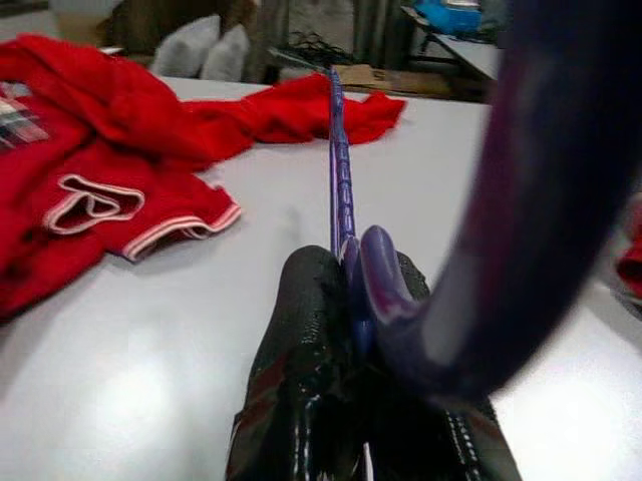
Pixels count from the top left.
### How far is the point at 57,458 from where the picture was taken, in mm?
186 mm

### How far is the point at 110,344 from where the picture was taken, in mm?
238 mm

### How far is the point at 334,279 from where the picture was taken, in mm?
77 mm

### How far is the point at 323,260 from where the picture was taken, in mm?
80 mm

### How far is the point at 93,373 from where the picture was taken, in mm?
222 mm

### How far is the point at 609,268 from where the picture was taken, in mm?
349 mm

### How far away from the viewer does the point at 418,325 sit, in mm?
63 mm

### Tell me the distance between the point at 93,373 and the point at 323,260. (in mm)
201 mm

